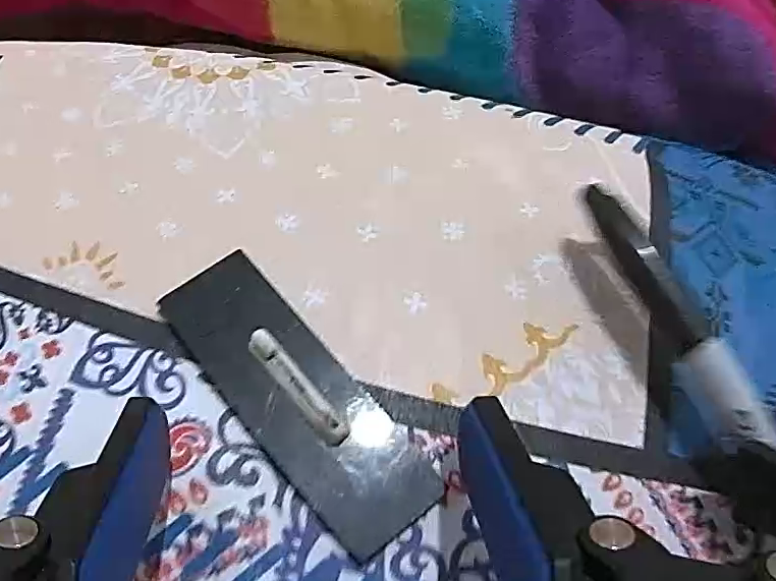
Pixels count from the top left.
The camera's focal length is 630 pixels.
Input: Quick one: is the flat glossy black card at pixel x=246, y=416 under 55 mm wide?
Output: yes
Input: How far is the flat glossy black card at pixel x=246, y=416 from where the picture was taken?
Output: 5 in
